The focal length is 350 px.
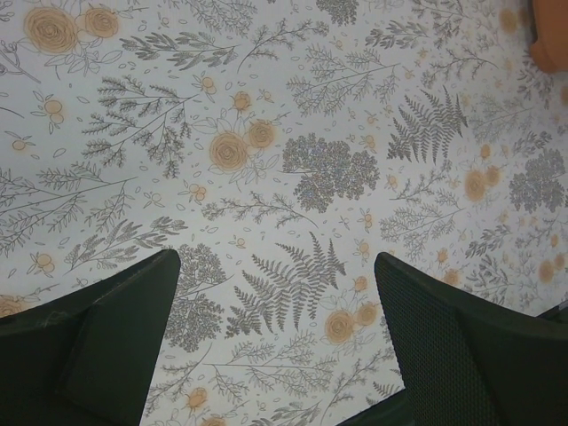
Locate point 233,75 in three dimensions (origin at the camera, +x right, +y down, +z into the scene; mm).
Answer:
(-44, -144, 357)

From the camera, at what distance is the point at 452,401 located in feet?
0.271

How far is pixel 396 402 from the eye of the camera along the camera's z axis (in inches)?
17.51

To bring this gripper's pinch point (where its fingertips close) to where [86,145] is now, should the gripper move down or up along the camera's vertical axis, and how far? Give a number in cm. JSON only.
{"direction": "up", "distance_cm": 8.0}

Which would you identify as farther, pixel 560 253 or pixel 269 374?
pixel 560 253

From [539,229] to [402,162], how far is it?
305mm

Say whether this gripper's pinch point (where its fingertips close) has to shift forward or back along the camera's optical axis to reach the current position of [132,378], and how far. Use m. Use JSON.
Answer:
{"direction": "back", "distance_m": 0.044}

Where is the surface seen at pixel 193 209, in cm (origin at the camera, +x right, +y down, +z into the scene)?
(-8.2, -0.7, 34.2)

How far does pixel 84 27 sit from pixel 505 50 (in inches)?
22.47

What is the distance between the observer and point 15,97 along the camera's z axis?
0.931 feet

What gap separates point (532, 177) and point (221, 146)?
1.664 ft

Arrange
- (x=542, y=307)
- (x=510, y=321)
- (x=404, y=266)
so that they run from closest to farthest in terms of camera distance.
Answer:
1. (x=510, y=321)
2. (x=404, y=266)
3. (x=542, y=307)

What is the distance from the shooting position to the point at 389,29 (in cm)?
43.6

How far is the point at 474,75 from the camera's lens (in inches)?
19.60

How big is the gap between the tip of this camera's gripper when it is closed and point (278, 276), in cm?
23.4

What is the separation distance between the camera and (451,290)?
98 mm

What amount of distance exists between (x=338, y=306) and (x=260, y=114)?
0.236 meters

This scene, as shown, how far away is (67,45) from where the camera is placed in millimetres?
298

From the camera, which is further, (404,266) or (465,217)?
(465,217)

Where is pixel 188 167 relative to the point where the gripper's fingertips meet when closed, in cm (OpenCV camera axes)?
(-8.5, -6.6, 19.0)

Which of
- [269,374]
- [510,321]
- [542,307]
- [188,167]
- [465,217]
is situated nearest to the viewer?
[510,321]

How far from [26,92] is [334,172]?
0.999 ft

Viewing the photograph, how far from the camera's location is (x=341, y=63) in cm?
40.8

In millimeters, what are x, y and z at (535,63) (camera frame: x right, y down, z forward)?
(415, -245, 552)

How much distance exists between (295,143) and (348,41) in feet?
0.477

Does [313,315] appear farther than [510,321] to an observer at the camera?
Yes

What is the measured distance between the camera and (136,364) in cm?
10.8
